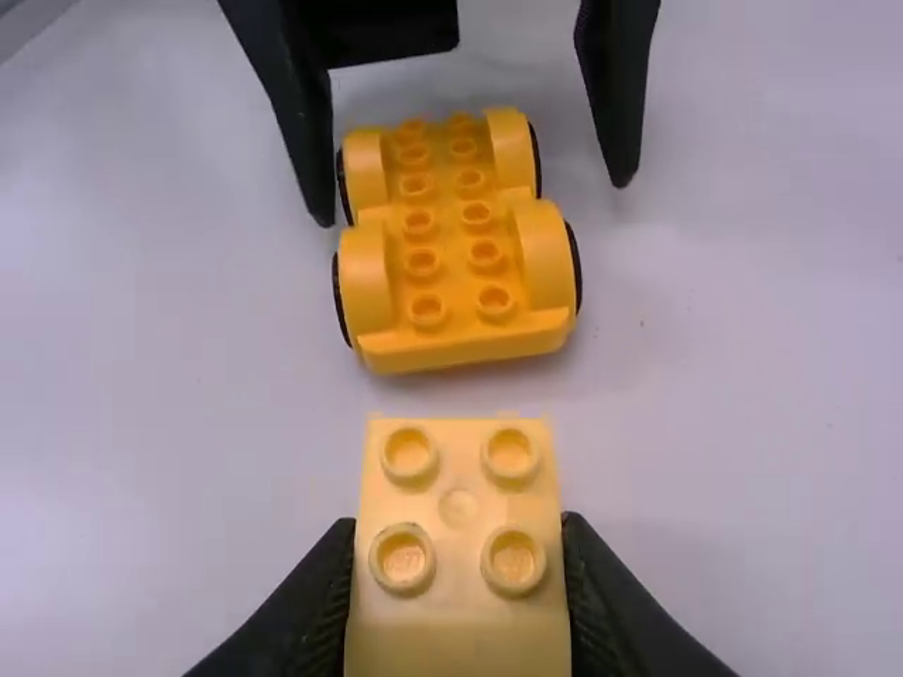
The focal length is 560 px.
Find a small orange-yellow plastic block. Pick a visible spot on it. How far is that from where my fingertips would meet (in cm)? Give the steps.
Where the fingertips would meet: pixel (457, 547), depth ~ 9.5 cm
Small orange-yellow plastic block: pixel (459, 563), depth ~ 8.2 cm
Forward = object depth - fingertip depth = 8.2 - 9.5 = -1.3 cm
Right of the fingertips ~ 0.0 cm
Down from the fingertips ~ -0.2 cm
Distance = sqrt(forward**2 + right**2 + down**2) = sqrt((-1.3)**2 + 0.0**2 + (-0.2)**2) = 1.3 cm
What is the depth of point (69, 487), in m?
0.138
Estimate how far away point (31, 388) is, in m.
0.160
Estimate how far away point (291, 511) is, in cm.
12.8
